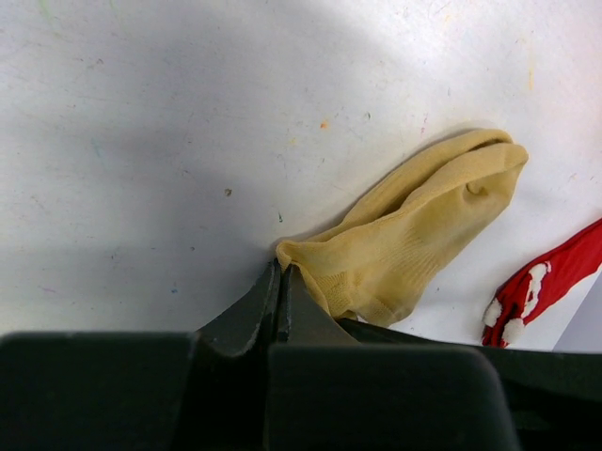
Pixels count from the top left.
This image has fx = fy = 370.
how far left or right do the fingers have to go to be in line with the red sock at 542,282
Give it in cm.
From here, 22.8 centimeters right.
What is the remaining forward travel for the fingers to reach the mustard yellow sock at 369,268? Give it in cm.
1.3 centimeters more.
Advance the TCP 4.7 centimeters along its approach direction: would it remain short of the red sock at 542,282?
yep
Which way is the mustard yellow sock at 369,268 from the fingertips, left or right, and how far? Give it in cm.
Just about 3.8 centimeters right.
